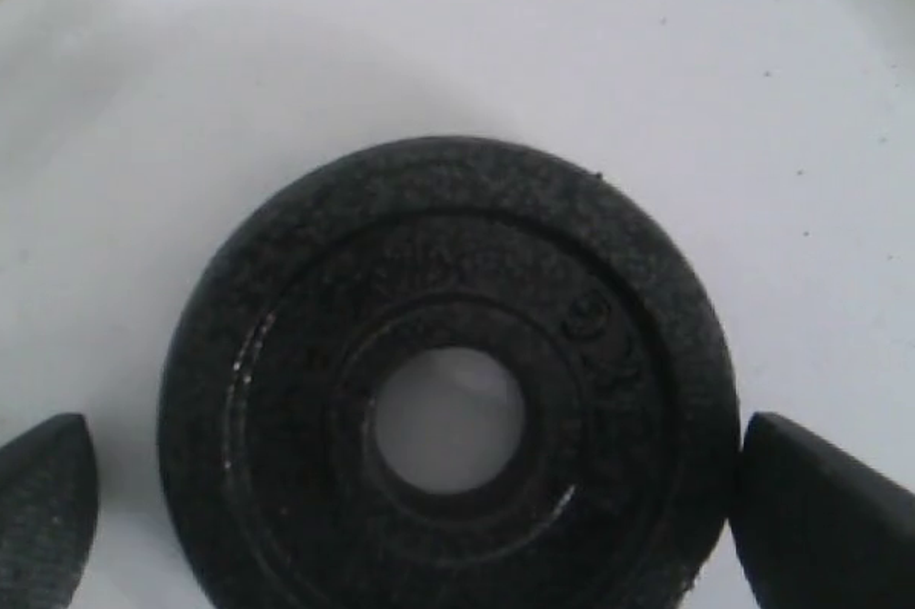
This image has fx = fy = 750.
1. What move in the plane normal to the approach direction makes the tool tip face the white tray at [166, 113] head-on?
4.4 centimeters left and 5.0 centimeters up.
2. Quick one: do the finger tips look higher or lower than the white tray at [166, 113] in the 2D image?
Lower.
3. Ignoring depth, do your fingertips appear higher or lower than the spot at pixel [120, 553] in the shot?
Higher.
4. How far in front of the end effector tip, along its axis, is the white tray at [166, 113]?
3.2 centimeters.
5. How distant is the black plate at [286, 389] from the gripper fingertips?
2.5 centimeters.
